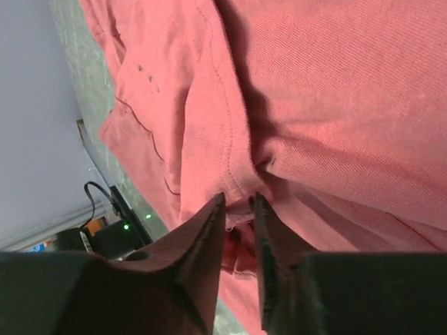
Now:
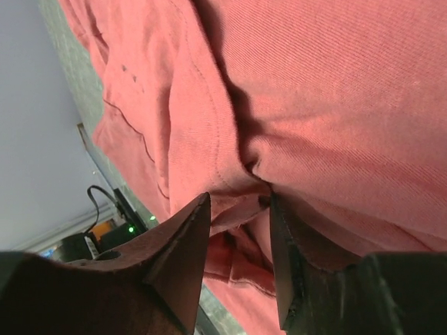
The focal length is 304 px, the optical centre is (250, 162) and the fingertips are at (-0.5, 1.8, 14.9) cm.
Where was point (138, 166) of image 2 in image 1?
[144, 162]
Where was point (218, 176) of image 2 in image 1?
[228, 174]
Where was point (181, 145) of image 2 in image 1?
[195, 143]
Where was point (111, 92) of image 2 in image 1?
[124, 90]
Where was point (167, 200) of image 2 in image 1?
[175, 196]
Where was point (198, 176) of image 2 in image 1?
[209, 173]
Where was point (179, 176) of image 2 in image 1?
[191, 172]
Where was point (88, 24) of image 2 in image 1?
[108, 24]
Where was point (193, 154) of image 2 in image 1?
[206, 152]
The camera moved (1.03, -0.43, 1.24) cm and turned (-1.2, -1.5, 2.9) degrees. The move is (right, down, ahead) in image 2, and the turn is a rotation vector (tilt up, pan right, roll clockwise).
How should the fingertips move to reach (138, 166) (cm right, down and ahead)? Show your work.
Match in image 1: (144, 162)
Lens distortion: small
Corrected for the turn = (144, 162) rotated by (1.2, 1.5, -2.9) degrees = (153, 161)
Shift in x = 153 − 138 = 15 px
Pixels from centre = 153 − 250 = -97 px
Depth = (focal length × move right − pixels from centre × move ahead) ÷ shift = (304 × 1.03 − (-97) × 1.24) ÷ 15 = (313.12 − (-120.28)) ÷ 15 = 433.4 ÷ 15 = 28.9 cm
Right of the camera = (x − centre x) × depth ÷ focal length = (138 − 250) × 28.9 ÷ 304 = -10.6 cm
Down from the camera = (y − centre y) × depth ÷ focal length = (166 − 162) × 28.9 ÷ 304 = 0.4 cm
From the fingertips = (right, down, depth) − fingertips = (-10.6, 0.4, 28.9) − (-0.5, 1.8, 14.9) = (-10.1, -1.4, 14.0) cm
Between the fingers? no
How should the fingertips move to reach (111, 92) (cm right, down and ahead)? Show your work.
Match in image 1: (124, 90)
Lens distortion: small
Corrected for the turn = (124, 90) rotated by (1.2, 1.5, -2.9) degrees = (129, 90)
Shift in x = 129 − 111 = 18 px
Pixels from centre = 129 − 250 = -121 px
Depth = (focal length × move right − pixels from centre × move ahead) ÷ shift = (304 × 1.03 − (-121) × 1.24) ÷ 18 = (313.12 − (-150.04)) ÷ 18 = 463.16 ÷ 18 = 25.7 cm
Right of the camera = (x − centre x) × depth ÷ focal length = (111 − 250) × 25.7 ÷ 304 = -11.8 cm
Down from the camera = (y − centre y) × depth ÷ focal length = (92 − 162) × 25.7 ÷ 304 = -5.9 cm
From the fingertips = (right, down, depth) − fingertips = (-11.8, -5.9, 25.7) − (-0.5, 1.8, 14.9) = (-11.3, -7.7, 10.8) cm
Between the fingers? no
